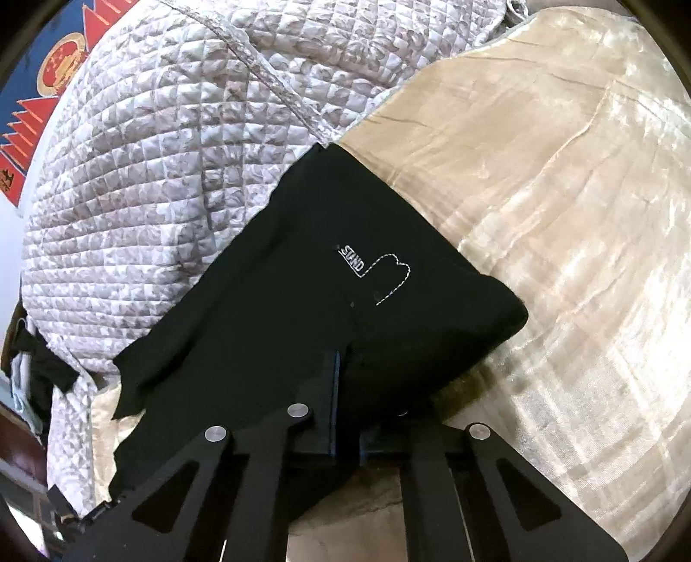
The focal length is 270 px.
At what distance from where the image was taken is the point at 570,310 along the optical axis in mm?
71

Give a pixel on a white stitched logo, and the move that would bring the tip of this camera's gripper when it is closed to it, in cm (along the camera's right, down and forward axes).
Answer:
(376, 273), offset (1.6, -4.5, 0.8)

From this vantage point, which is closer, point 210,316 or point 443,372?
point 443,372

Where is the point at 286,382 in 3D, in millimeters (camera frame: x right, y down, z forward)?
(-33, 53, 145)

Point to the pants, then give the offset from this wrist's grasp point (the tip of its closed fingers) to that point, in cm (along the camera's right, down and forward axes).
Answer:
(346, 311), offset (0.0, -2.5, 1.0)

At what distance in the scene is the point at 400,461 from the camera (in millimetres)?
65

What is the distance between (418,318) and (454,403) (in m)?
0.038

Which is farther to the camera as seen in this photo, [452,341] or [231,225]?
[231,225]

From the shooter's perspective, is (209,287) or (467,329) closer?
(467,329)

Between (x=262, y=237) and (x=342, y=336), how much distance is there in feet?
0.474

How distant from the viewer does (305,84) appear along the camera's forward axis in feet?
0.943

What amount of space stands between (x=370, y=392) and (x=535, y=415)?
61 mm

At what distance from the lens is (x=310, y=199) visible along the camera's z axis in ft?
0.698

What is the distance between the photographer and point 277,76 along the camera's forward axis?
265 millimetres

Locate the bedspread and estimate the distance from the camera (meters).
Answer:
(151, 173), 0.278 meters

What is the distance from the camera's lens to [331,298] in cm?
15.1

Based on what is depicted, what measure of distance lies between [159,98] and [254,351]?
1.115 ft

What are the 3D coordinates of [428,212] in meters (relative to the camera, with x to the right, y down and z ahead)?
(0.049, -0.045, 0.143)

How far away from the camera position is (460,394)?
0.294ft

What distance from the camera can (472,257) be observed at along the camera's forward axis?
110 mm
